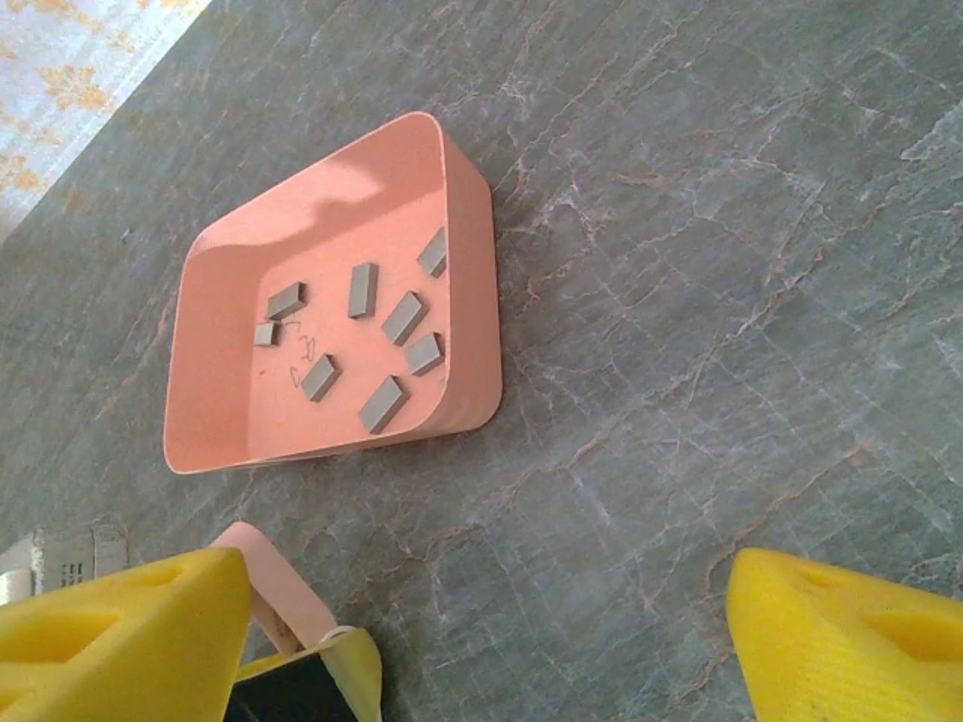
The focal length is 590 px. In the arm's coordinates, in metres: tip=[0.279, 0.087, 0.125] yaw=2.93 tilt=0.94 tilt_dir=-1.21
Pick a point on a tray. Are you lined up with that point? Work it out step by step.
Tray: pixel (470, 286)
Where the gripper would land if lowered vertically: (703, 555)
Gap right in the image ≈ -0.066 m
Gap up in the image ≈ 0.095 m
Image right, in the arm's axes = (cos(yaw), sin(yaw)) = (cos(2.93), sin(2.93)) = (-0.978, 0.210)
Image up, in the arm's axes = (-sin(yaw), cos(yaw)) = (-0.210, -0.978)
Move = gap right × image right + gap up × image up = -0.066 × (-0.978, 0.210) + 0.095 × (-0.210, -0.978) = (0.045, -0.107) m
Goal = tip + move = (0.279, 0.087) + (0.045, -0.107) = (0.324, -0.020) m
Distance to move = √(0.045² + (-0.107)²) = 0.116 m
Lined up (within 0.02 m)? 0.116 ≥ 0.02, so no
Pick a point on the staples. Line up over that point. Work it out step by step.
Staples: pixel (402, 318)
Where the gripper would land if lowered vertically: (703, 555)
Gap right in the image ≈ -0.119 m
Gap up in the image ≈ 0.099 m
Image right, in the arm's axes = (cos(yaw), sin(yaw)) = (cos(2.93), sin(2.93)) = (-0.978, 0.210)
Image up, in the arm's axes = (-sin(yaw), cos(yaw)) = (-0.210, -0.978)
Move = gap right × image right + gap up × image up = -0.119 × (-0.978, 0.210) + 0.099 × (-0.210, -0.978) = (0.096, -0.122) m
Goal = tip + move = (0.279, 0.087) + (0.096, -0.122) = (0.375, -0.035) m
Distance to move = √(0.096² + (-0.122)²) = 0.155 m
Lined up to begin with (within 0.02 m)? 0.155 ≥ 0.02, so no
